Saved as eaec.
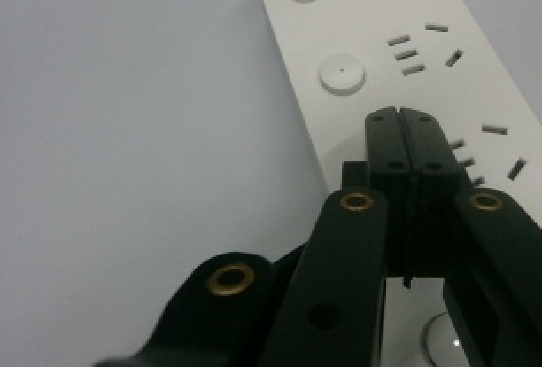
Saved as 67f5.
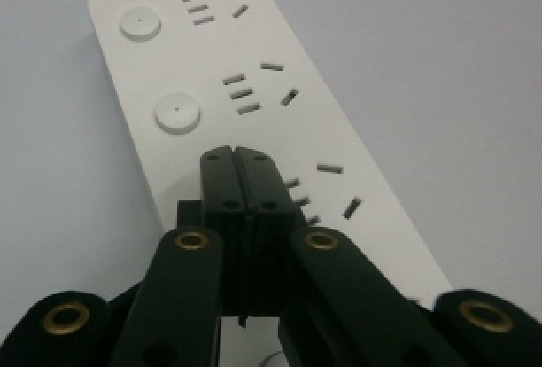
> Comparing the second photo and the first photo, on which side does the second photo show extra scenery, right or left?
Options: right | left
right
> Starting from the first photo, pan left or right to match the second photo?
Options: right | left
right
